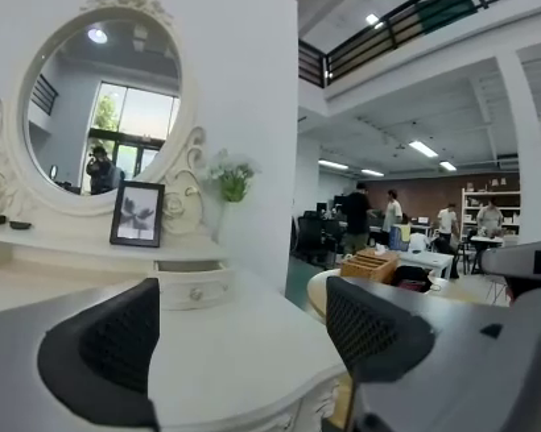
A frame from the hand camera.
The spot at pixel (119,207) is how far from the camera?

approximately 0.383 m

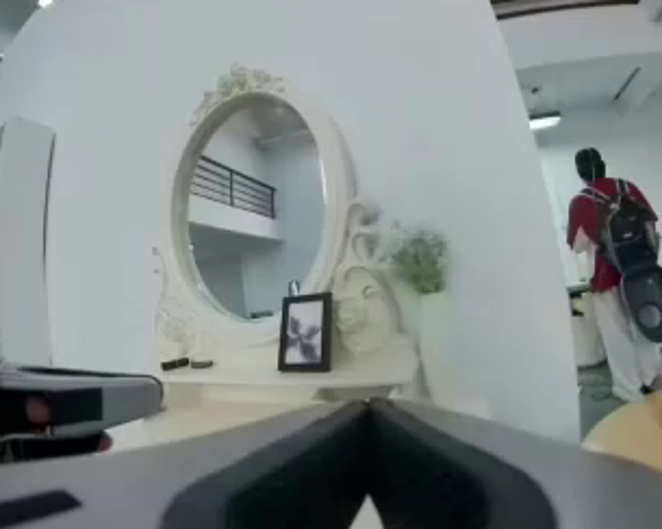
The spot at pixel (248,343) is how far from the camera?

approximately 0.750 m

